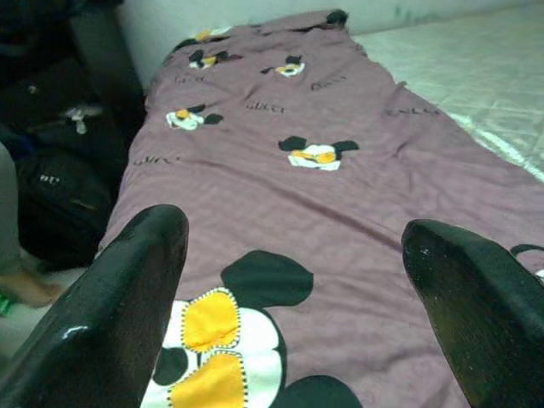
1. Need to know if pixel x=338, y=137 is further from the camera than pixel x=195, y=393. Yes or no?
Yes.
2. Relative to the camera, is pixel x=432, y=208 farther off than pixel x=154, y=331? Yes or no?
Yes.
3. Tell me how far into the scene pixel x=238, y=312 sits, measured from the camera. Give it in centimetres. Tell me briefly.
Roughly 37.5 centimetres.
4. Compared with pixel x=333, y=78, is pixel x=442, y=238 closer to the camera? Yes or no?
Yes.
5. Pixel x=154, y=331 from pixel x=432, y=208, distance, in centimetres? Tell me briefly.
Best guess: 45.3 centimetres.
